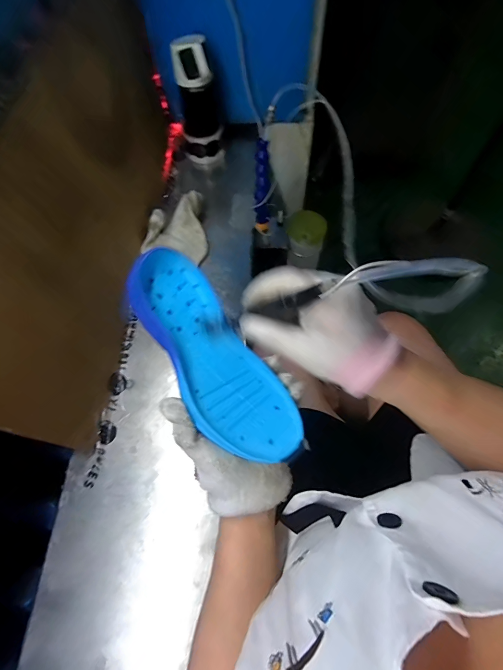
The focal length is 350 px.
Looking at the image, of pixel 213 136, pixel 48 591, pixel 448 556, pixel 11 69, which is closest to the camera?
pixel 448 556

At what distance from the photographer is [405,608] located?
0.176m

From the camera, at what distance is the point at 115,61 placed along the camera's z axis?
53.3 centimetres

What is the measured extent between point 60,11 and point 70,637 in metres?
0.742

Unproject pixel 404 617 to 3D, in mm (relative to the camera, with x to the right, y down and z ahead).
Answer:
(75, 139, 173)

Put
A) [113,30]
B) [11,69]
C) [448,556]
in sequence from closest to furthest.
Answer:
[448,556]
[11,69]
[113,30]

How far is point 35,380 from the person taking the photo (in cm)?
40.1

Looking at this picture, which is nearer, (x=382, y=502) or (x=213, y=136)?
(x=382, y=502)

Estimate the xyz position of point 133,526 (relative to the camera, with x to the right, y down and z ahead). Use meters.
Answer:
(-0.155, 0.253, 0.462)

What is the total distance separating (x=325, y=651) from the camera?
18.4cm

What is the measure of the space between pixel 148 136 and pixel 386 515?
0.695 metres

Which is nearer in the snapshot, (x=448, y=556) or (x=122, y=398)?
(x=448, y=556)

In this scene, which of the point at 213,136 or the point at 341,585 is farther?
the point at 213,136

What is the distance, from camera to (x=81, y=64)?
1.494 ft

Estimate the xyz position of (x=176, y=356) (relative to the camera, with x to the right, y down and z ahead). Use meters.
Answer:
(-0.075, 0.021, 0.348)

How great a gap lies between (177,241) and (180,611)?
1.794ft

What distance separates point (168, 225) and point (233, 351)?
1.275ft

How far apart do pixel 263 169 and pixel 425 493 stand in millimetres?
514

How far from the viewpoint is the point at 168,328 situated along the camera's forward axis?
352 mm

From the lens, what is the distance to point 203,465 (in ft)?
1.102

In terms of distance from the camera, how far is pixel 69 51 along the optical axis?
0.430 meters

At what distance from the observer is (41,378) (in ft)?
1.351

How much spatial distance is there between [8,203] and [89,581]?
44.8 centimetres
